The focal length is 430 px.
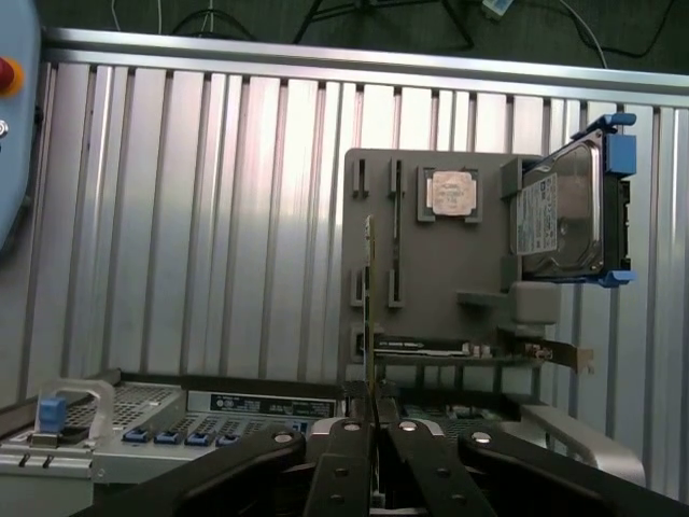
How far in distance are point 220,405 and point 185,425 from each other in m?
0.04

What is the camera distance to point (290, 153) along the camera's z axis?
0.44 m

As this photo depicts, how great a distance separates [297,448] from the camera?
0.10m

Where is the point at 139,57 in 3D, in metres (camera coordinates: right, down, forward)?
(-0.214, -0.216, 0.440)

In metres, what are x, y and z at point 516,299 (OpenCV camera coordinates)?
(0.120, 0.025, 0.292)

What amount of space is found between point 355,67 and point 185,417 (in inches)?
15.43

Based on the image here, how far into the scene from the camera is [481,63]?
1.473 feet

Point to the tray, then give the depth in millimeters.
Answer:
[431, 269], 426 millimeters

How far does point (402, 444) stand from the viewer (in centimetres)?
9.8

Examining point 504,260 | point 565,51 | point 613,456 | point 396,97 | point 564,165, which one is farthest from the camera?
point 565,51

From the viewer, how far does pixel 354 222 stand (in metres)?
0.43

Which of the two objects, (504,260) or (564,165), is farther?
(504,260)

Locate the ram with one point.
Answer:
(369, 292)

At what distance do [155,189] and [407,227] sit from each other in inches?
10.29

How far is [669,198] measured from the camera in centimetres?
44.8

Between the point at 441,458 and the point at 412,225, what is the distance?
0.35 meters

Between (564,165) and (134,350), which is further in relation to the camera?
(134,350)

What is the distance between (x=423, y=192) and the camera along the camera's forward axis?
42.2cm

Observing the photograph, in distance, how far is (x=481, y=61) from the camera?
17.69 inches
